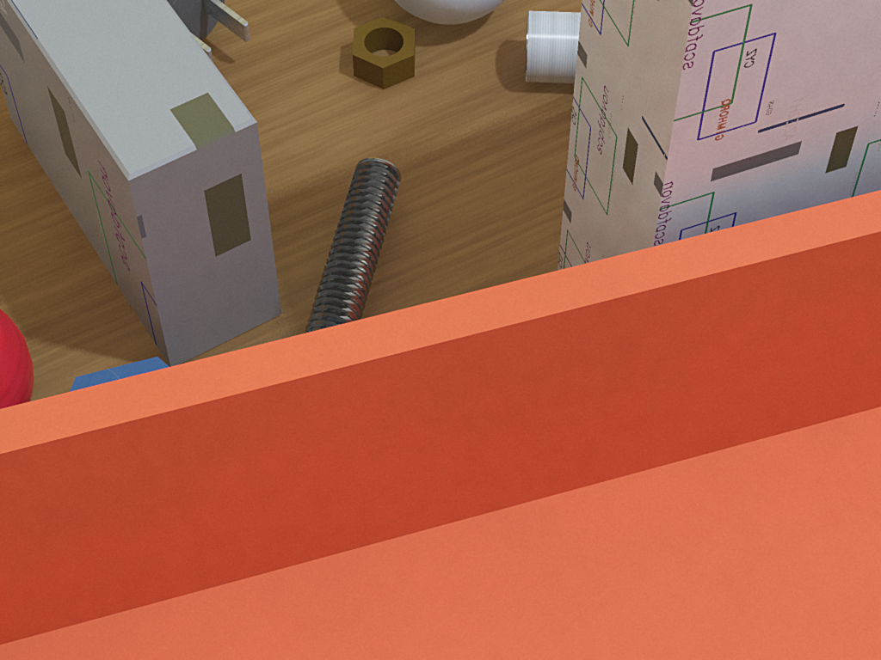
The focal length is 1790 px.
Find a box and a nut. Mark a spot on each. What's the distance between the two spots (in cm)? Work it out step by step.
Box: pixel (147, 161), depth ≈ 36.3 cm
Nut: pixel (384, 39), depth ≈ 47.4 cm
Gap across the image ≈ 6.2 cm
Depth gap = 47.4 - 36.3 = 11.1 cm
Straight-line distance = √(gap across the image² + depth gap²) = √(6.2² + 11.1²) = 12.7 cm
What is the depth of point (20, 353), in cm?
38.9
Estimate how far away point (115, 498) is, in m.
0.343
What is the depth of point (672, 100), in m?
0.323
